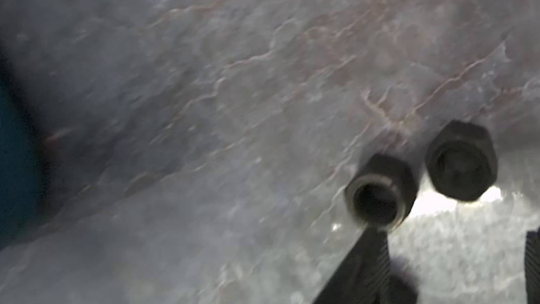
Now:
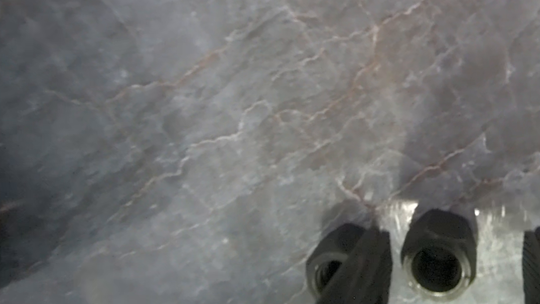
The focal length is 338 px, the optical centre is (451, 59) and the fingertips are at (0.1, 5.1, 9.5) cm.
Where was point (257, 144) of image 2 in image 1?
[287, 62]
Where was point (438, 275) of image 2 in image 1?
[460, 183]
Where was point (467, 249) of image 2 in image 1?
[488, 160]
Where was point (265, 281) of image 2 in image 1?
[295, 199]
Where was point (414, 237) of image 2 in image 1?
[436, 147]
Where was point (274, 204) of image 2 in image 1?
[304, 122]
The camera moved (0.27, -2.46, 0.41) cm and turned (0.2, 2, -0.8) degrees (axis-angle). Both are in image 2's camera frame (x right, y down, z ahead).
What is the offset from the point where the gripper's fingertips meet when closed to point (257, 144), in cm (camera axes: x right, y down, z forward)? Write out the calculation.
In image 1: (287, 62)
Lens distortion: small
Without the rotation = (287, 62) rotated by (-0.2, -2, 0.8) degrees = (272, 61)
Parallax in y = 61 - 144 = -83 px
Pixels from centre = 61 - 59 = 2 px
Depth = (focal length · move down - pixels from centre · move ahead) / parallax = (338 · (-2.46) - 2 · 0.41) / (-83) = (-831.48 - 0.82) / (-83) = -832.3 / (-83) = 10.0 cm
Right of the camera = (x - centre x) · depth / focal length = (257 - 451) · 10.0 / 338 = -5.7 cm
Down from the camera = (y - centre y) · depth / focal length = (144 - 59) · 10.0 / 338 = 2.5 cm
Offset = (right, down, depth) - fingertips = (-5.7, 2.5, 10.0) - (0.1, 5.1, 9.5) = (-5.8, -2.6, 0.5) cm
If I closed now, would that point be between the fingertips? no
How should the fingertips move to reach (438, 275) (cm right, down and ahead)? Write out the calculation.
In image 1: (460, 183)
Lens distortion: small
Without the rotation = (460, 183) rotated by (-0.2, -2, 0.8) degrees = (446, 184)
Parallax in y = 184 - 275 = -91 px
Pixels from centre = 184 - 59 = 125 px
Depth = (focal length · move down - pixels from centre · move ahead) / parallax = (338 · (-2.46) - 125 · 0.41) / (-91) = (-831.48 - 51.25) / (-91) = -882.73 / (-91) = 9.7 cm
Right of the camera ≈ -0.4 cm
Down from the camera ≈ 5.8 cm
Offset = (right, down, depth) - fingertips = (-0.4, 5.8, 9.7) - (0.1, 5.1, 9.5) = (-0.5, 0.7, 0.2) cm
If I closed now, would that point be between the fingertips? yes
